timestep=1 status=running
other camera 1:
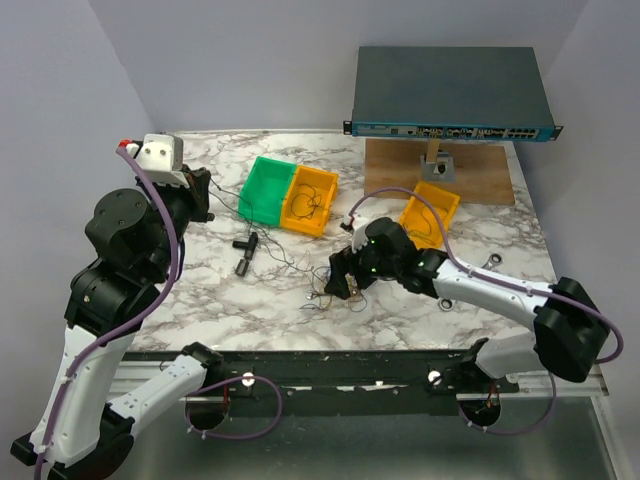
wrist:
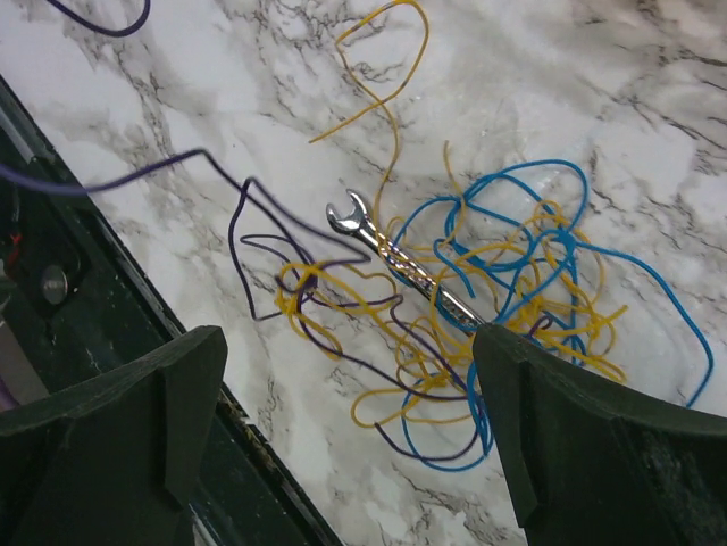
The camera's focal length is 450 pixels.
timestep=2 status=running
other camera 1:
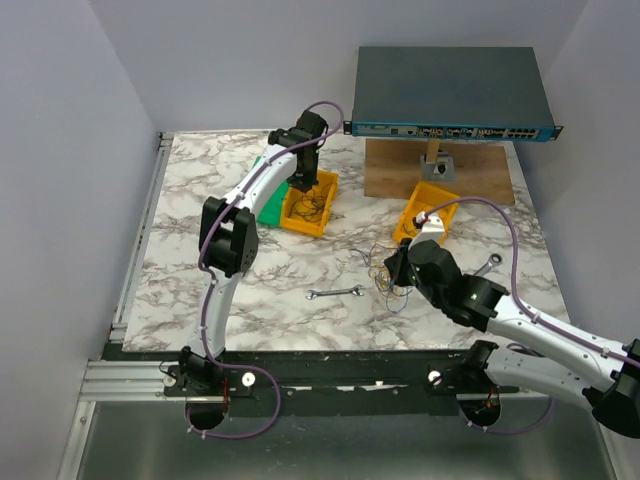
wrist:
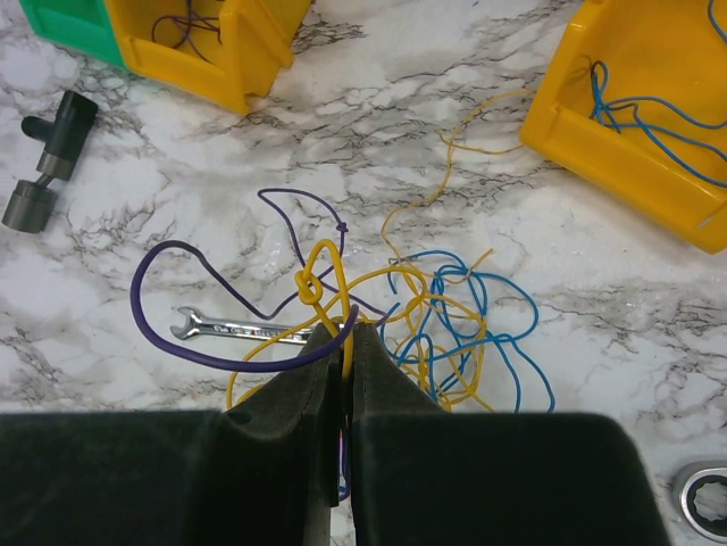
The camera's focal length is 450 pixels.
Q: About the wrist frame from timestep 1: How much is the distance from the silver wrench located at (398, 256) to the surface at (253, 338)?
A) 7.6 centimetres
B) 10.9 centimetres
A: B
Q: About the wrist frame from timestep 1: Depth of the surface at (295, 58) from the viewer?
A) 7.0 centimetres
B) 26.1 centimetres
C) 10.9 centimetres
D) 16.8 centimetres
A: B
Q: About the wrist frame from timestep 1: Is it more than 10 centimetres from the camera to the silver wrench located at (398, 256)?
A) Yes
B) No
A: A
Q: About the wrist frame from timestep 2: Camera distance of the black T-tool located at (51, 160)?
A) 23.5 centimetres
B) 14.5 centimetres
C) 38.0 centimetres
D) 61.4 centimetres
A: C
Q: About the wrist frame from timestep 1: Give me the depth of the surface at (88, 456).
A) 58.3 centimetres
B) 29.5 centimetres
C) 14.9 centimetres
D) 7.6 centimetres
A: D
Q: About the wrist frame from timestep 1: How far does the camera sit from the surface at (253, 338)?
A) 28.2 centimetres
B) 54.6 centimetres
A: A
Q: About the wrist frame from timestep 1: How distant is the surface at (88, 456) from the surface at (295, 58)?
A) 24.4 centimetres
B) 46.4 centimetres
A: A
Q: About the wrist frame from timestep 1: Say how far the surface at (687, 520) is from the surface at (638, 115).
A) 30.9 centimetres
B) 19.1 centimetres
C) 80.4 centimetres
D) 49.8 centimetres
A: B
